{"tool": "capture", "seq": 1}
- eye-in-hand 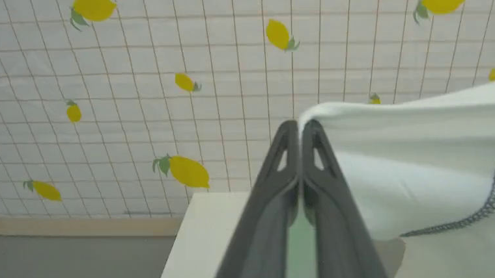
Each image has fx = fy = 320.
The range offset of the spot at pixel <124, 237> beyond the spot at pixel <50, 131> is 0.16 m.
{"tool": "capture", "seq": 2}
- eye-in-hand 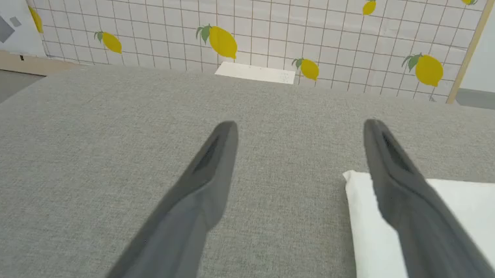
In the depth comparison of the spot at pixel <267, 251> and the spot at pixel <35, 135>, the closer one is the spot at pixel <267, 251>.
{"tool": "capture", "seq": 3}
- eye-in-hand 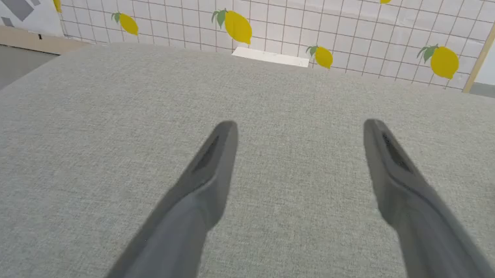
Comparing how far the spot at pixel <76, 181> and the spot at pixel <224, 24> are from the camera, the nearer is the spot at pixel <76, 181>.
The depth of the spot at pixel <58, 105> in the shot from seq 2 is 0.37 m.
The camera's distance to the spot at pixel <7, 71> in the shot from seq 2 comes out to 1.14 m.
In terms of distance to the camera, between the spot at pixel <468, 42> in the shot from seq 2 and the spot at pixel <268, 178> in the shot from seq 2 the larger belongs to the spot at pixel <468, 42> in the shot from seq 2.
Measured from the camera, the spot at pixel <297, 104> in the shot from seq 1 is 0.61 m away.
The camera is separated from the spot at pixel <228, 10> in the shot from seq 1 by 0.53 m.
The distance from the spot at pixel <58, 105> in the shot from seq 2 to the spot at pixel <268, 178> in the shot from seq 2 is 0.26 m.
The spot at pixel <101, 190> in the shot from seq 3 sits 0.24 m from the camera.
